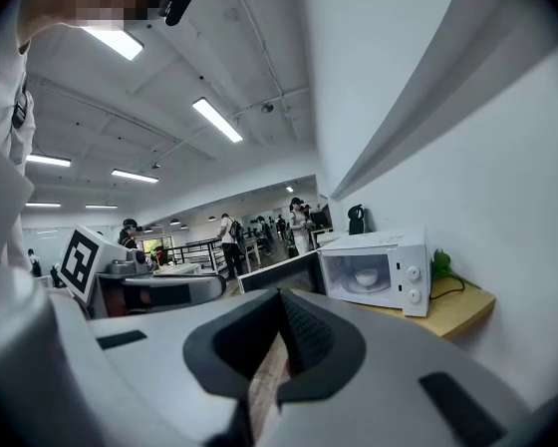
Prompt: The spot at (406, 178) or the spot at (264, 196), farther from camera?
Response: The spot at (264, 196)

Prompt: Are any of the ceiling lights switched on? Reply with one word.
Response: Yes

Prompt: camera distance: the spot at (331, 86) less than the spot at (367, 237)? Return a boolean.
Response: False

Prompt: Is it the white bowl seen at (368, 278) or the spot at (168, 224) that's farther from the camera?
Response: The spot at (168, 224)

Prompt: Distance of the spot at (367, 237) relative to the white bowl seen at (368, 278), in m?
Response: 0.18 meters

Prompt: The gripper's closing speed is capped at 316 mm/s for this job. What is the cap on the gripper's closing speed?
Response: The closing speed is capped at 316 mm/s.

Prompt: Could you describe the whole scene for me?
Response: A wide-angle view from a gripper looks out over a large white room with long bright ceiling lights. On the right, a white microwave with a bowl inside sits on a wooden surface beside a green plant. Several people are standing in the background, and a black-and-white square marker is visible on the left.

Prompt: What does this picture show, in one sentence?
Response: It shows a gripper's view of a white microwave on a wooden surface in a large, bright room with people working in the background.

